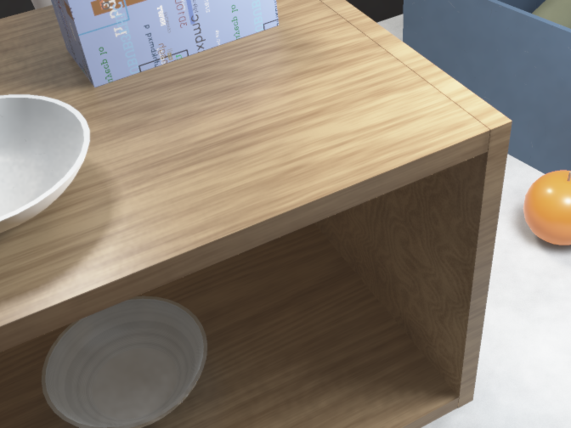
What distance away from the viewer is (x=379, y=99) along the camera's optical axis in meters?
0.43

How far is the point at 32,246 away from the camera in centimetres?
36.2

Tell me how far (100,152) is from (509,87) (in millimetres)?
502

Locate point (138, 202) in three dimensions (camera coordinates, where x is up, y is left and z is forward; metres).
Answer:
(0.006, 0.076, 0.381)

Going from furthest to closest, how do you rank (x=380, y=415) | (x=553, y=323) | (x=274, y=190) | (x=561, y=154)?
(x=561, y=154) > (x=553, y=323) > (x=380, y=415) > (x=274, y=190)

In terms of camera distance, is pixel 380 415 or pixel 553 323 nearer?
pixel 380 415

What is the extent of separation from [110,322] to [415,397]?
267 millimetres

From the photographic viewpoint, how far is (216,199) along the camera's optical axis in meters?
0.38

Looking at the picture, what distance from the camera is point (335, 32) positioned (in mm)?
499

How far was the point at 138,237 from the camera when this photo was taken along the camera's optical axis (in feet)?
1.18

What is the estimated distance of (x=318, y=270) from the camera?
2.260 ft

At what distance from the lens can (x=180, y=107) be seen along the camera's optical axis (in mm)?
445

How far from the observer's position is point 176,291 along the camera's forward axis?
0.69 meters

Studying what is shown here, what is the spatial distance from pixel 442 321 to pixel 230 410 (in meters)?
0.18

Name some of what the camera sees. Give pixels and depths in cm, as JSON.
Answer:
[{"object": "bowl", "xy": [125, 364], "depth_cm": 62.2}]

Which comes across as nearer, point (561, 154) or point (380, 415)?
point (380, 415)

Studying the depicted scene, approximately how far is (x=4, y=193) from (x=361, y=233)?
0.33m

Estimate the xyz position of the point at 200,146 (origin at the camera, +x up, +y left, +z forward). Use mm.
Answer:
(38, 48, 413)
